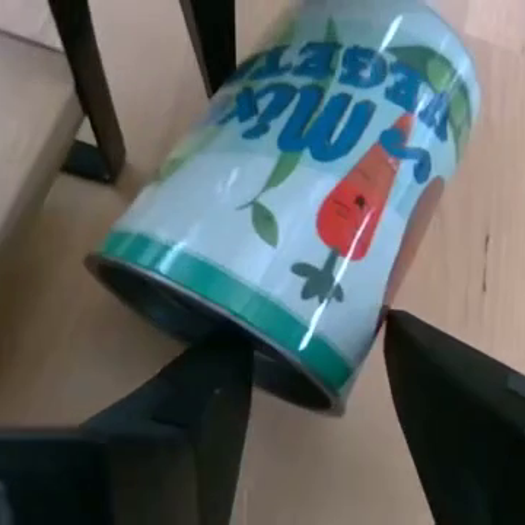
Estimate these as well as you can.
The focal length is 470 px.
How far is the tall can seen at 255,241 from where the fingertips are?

I'd put it at 0.04 m.

